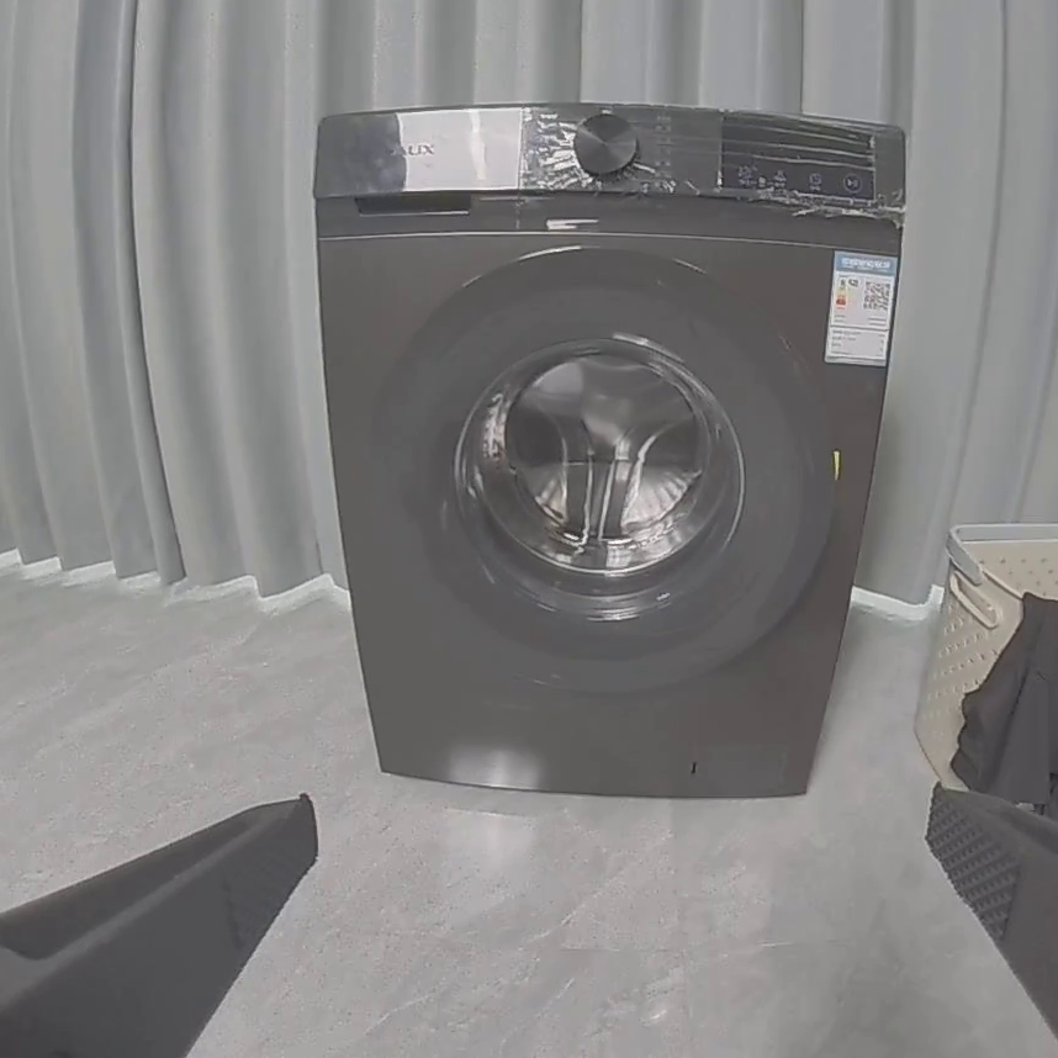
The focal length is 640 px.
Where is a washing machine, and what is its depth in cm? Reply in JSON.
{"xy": [604, 337], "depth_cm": 59.3}
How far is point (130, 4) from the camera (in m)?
0.869
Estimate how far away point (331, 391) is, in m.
0.644
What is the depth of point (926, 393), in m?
1.173
